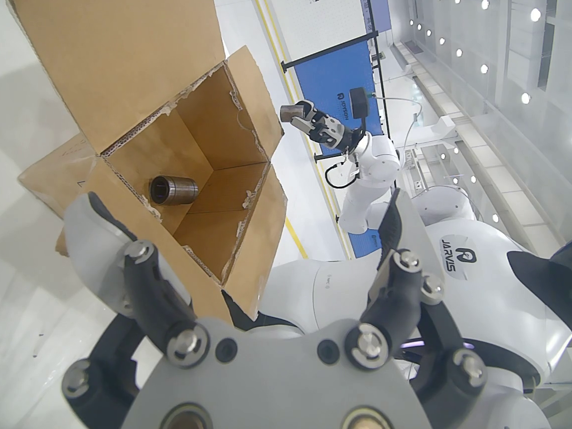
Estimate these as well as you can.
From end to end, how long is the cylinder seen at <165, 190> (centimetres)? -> around 8.3 cm
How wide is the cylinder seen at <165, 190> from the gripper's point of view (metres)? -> Around 0.048 m across.
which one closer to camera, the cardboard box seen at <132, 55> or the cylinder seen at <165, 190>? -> The cardboard box is closest.
